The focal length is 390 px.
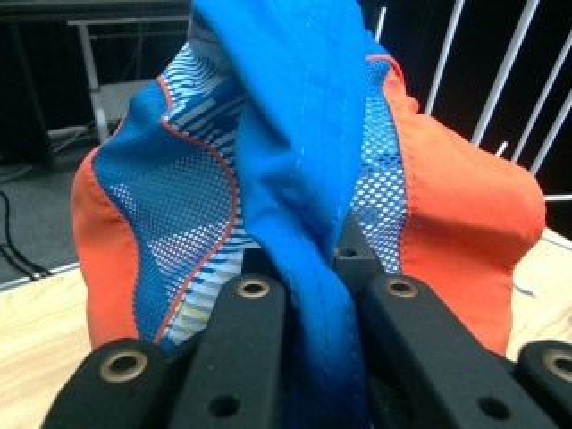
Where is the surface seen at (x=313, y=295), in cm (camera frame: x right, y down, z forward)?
(0.5, 1.6, 7.7)

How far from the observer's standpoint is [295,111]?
9.3 cm

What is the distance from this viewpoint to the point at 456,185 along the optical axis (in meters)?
0.129

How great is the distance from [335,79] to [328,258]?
0.154ft

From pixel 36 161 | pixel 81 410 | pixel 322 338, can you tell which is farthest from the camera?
pixel 36 161

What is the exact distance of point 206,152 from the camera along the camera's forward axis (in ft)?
0.408

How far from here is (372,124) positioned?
5.49 inches

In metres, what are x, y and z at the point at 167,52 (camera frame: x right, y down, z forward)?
(-0.551, -0.748, 1.766)

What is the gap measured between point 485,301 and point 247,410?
0.373 feet

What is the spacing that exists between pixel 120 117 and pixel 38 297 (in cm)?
132.1

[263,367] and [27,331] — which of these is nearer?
[263,367]

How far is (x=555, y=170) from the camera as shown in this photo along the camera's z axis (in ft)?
3.974

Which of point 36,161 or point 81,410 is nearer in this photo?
point 81,410

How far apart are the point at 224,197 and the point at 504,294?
0.104 meters

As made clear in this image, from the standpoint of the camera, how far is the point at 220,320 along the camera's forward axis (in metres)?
0.065

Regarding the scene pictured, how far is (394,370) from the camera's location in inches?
2.71

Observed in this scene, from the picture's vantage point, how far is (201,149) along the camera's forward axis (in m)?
0.125

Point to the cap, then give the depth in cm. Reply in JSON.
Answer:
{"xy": [301, 179], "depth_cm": 8.8}
